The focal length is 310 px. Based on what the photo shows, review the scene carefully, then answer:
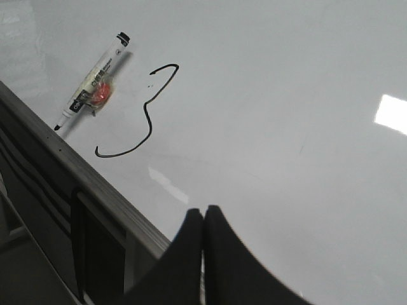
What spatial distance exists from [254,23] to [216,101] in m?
0.09

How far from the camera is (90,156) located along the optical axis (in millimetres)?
351

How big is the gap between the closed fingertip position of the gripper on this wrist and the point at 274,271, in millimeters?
142

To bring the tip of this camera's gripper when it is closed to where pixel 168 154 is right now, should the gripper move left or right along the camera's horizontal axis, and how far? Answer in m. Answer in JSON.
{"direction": "left", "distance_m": 0.038}

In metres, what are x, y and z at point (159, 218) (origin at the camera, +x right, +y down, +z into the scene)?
(-0.043, 0.068, 0.288)

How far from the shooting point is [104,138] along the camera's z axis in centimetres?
35.2

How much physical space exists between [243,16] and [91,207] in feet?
0.93

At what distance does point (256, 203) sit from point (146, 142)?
135 mm

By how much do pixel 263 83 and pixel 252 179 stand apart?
93 millimetres

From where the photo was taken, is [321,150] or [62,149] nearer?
[321,150]

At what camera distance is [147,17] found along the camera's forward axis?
0.40m

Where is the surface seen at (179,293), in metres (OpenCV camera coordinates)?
(-0.005, 0.030, 0.064)

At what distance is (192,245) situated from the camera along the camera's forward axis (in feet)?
0.28

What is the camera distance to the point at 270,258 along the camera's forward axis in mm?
239

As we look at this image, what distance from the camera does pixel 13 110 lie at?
44.3cm

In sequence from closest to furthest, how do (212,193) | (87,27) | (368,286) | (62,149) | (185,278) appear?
(185,278)
(368,286)
(212,193)
(62,149)
(87,27)

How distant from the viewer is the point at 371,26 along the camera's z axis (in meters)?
0.27

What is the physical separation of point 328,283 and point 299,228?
1.61 inches

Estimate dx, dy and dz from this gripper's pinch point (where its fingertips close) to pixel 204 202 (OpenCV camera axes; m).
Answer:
(-0.002, 0.018, 0.159)

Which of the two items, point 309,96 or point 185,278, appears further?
point 309,96

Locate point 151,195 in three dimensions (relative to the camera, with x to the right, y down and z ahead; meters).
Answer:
(-0.052, 0.048, 0.300)

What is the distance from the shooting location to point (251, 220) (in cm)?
25.4

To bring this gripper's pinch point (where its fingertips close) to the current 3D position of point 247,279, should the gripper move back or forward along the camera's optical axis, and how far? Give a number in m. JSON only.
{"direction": "back", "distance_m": 0.048}

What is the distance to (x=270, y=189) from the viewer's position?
25.7 cm

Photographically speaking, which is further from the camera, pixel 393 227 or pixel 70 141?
pixel 70 141

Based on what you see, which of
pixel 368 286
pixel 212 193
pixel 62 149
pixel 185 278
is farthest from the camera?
pixel 62 149

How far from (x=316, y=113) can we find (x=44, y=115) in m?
0.34
